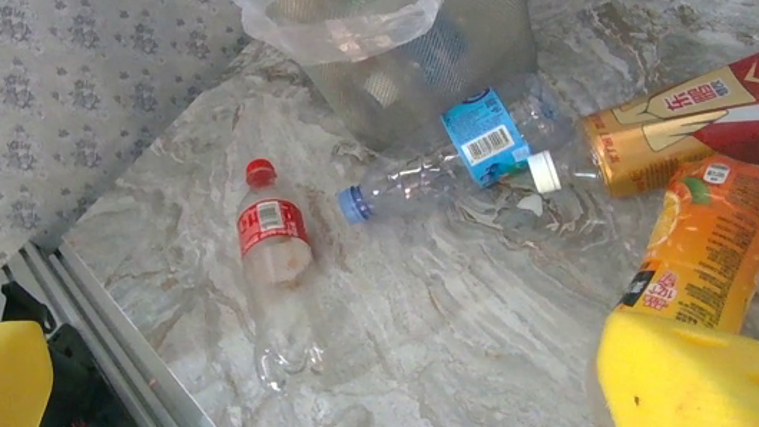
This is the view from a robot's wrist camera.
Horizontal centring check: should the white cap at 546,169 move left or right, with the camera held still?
left
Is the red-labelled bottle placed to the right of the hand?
no
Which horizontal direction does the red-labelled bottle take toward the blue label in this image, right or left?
right
